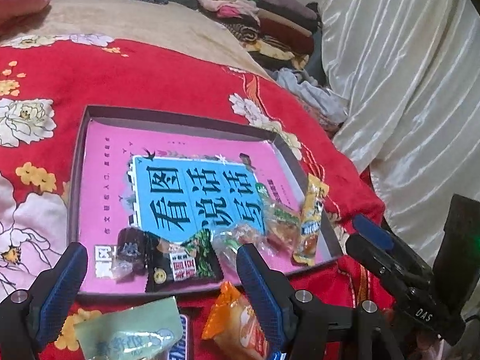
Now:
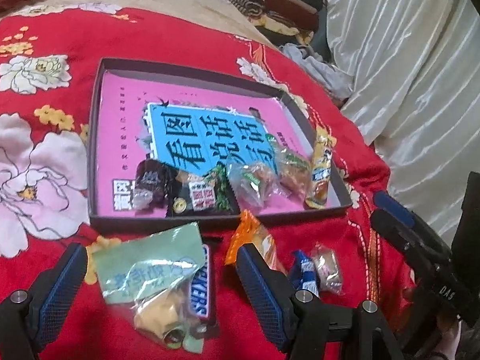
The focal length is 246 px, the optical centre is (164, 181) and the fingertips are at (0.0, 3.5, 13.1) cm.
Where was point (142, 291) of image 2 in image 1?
[122, 359]
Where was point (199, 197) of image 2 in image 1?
[180, 267]
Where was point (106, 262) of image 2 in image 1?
[88, 332]
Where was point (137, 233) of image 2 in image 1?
[117, 305]
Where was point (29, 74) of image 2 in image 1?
[13, 124]
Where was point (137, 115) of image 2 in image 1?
[121, 170]
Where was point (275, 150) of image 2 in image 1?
[264, 202]
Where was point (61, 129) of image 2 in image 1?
[43, 190]
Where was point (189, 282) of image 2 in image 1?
[167, 351]
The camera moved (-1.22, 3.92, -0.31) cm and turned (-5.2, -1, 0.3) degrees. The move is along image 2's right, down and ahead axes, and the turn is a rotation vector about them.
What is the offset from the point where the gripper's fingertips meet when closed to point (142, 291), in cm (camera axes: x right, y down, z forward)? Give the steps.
Same point in image 1: (122, 359)
Lens distortion: too large to triangulate
Depth ≈ 15.2 cm
Right of the camera ≈ -1.4 cm
Down from the camera ≈ 7.3 cm
From the fingertips = (right, down, depth) - fingertips = (-1.4, 7.3, 15.2) - (0.0, 3.5, 13.1) = (-1.4, 3.8, 2.1) cm
If I closed now, would that point be between the fingertips? no
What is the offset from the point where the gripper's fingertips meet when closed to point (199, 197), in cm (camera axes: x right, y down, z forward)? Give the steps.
Same point in image 1: (180, 267)
Lens distortion: too large to triangulate
Depth ≈ 19.7 cm
Right of the camera = (x - centre x) * depth / focal length = (199 - 164) * 19.7 / 246 = 2.8 cm
Down from the camera = (y - centre y) * depth / focal length = (197 - 181) * 19.7 / 246 = 1.3 cm
From the fingertips = (right, down, depth) - fingertips = (2.8, 1.3, 19.7) - (0.0, 3.5, 13.1) = (2.8, -2.2, 6.6) cm
If I closed now, would that point be between the fingertips? no
